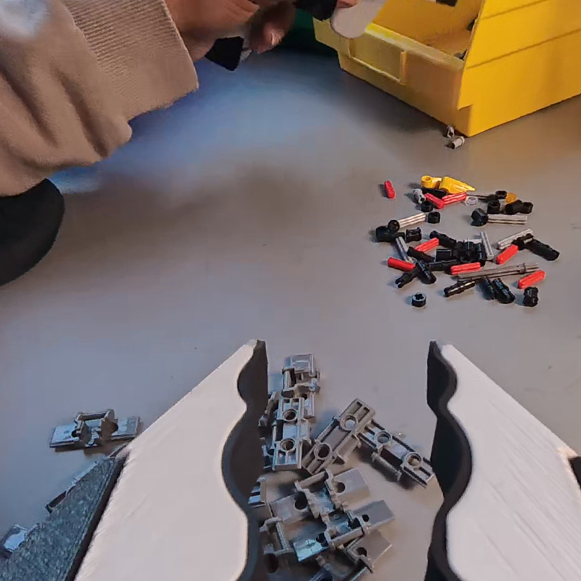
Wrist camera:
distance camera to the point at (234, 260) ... 322 mm
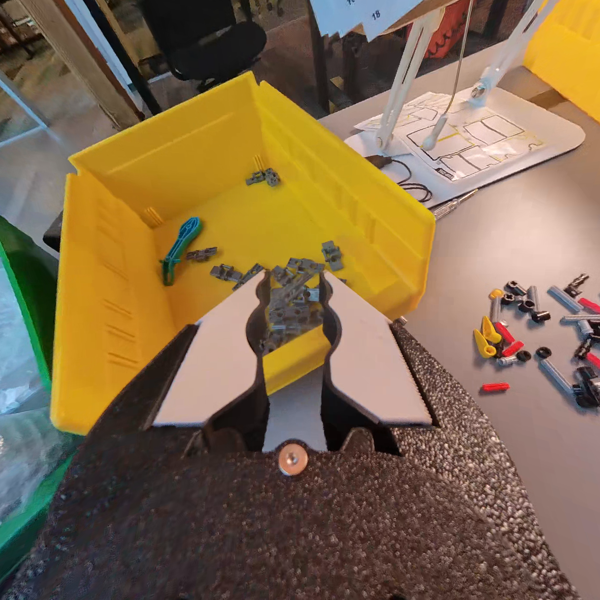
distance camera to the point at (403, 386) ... 72 mm
